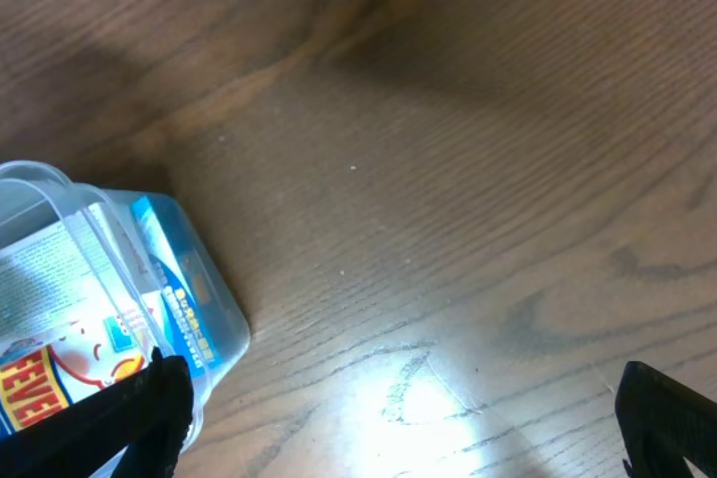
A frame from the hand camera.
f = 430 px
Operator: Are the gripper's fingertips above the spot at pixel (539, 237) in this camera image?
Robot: No.
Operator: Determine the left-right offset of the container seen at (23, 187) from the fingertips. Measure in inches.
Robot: Left: 6.0 inches.
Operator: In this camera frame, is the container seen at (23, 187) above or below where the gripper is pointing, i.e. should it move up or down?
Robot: Up.
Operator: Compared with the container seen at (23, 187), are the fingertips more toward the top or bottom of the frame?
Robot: Bottom.
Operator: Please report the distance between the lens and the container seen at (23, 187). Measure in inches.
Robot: 6.7 inches.
